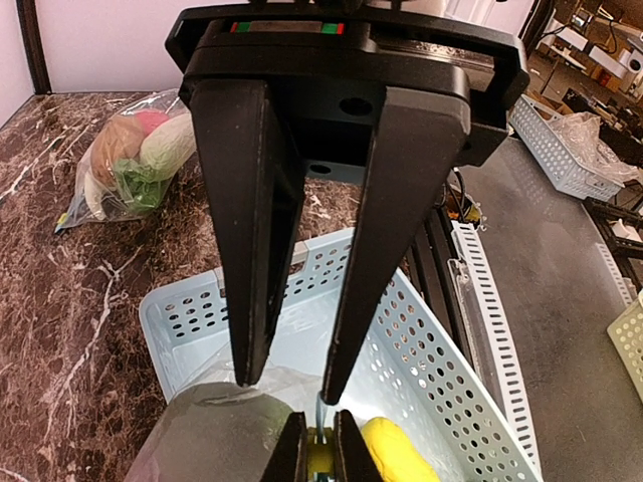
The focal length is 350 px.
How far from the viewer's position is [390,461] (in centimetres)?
22.1

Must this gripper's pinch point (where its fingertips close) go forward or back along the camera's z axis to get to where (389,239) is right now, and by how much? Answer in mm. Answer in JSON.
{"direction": "back", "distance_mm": 19}

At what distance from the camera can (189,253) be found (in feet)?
1.179

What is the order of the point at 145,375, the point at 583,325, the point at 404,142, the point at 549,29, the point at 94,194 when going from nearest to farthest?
the point at 404,142 < the point at 145,375 < the point at 94,194 < the point at 583,325 < the point at 549,29

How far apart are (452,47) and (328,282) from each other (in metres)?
0.282

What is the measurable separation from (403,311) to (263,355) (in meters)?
0.219

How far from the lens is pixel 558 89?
298.5 cm

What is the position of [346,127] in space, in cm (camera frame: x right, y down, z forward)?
(1.0, -3.6, 10.3)

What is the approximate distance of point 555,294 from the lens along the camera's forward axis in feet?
1.374

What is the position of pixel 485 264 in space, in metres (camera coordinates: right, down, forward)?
(0.234, 0.030, 0.426)

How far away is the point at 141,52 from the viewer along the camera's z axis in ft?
1.815

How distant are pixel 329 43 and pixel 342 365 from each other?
0.253 feet

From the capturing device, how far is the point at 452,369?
0.254 meters

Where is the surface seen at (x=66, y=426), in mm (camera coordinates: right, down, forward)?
(-217, 162, 219)

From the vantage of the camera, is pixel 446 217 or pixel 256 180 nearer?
pixel 256 180

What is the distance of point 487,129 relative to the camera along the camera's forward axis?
0.086m

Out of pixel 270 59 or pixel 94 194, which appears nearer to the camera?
pixel 270 59

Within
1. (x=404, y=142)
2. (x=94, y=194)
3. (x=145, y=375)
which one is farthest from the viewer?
(x=94, y=194)

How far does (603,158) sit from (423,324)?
75.1 cm

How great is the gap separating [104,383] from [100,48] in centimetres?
64.1

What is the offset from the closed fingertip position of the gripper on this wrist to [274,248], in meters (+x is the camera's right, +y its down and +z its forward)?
(-0.015, -0.052, 0.017)

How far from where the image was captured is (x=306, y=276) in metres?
0.313

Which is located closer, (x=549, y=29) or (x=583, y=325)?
(x=583, y=325)

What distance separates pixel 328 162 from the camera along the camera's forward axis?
4.52 inches

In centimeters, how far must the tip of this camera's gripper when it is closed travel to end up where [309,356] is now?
22.3

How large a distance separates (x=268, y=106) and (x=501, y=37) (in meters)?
0.063

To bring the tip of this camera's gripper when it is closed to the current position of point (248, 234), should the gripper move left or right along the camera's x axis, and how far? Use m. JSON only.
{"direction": "left", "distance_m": 0.017}
